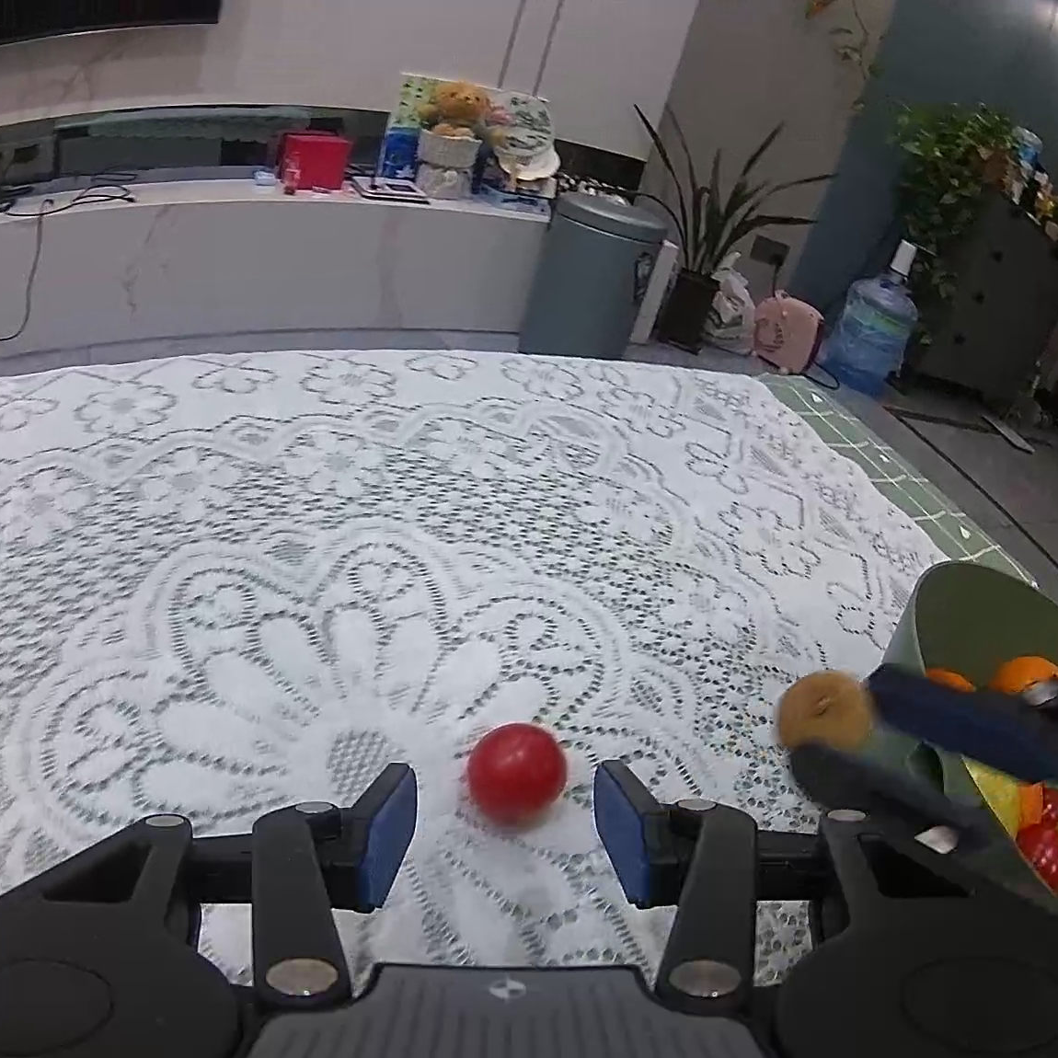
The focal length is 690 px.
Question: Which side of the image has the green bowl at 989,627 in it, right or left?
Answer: right

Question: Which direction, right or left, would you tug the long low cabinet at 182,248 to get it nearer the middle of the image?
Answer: right

